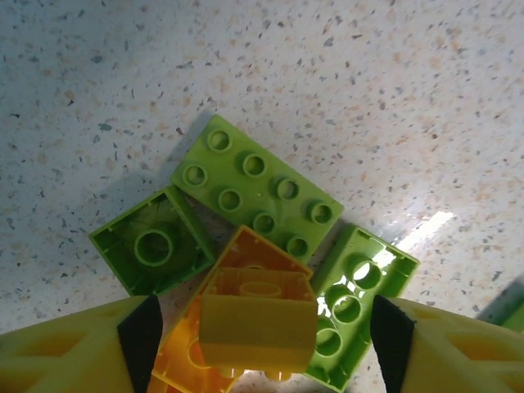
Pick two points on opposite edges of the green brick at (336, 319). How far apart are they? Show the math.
Physical span ≈ 6.2 cm
Opposite edges: (306, 371), (382, 241)
Span in the image = sqrt((382 - 306)^2 + (371 - 241)^2) = 151 px
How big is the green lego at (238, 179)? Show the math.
Physical span ≈ 6.2 cm
Opposite edges: (191, 146), (322, 238)
Span in the image = sqrt((322 - 191)^2 + (238 - 146)^2) = 160 px
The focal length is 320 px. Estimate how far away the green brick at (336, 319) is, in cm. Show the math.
Distance = focal length * physical span / span in the image = 320 * 6.2 / 151 = 13.1 cm
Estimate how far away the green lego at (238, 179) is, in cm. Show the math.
Distance = focal length * physical span / span in the image = 320 * 6.2 / 160 = 12.4 cm
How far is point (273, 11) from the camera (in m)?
0.13
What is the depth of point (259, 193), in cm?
12.4
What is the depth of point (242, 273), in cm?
10.3
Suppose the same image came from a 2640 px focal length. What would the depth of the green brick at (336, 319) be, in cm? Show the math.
Distance = focal length * physical span / span in the image = 2640 * 6.2 / 151 = 108.4 cm
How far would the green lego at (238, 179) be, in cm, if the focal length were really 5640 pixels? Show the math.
Distance = focal length * physical span / span in the image = 5640 * 6.2 / 160 = 218.6 cm
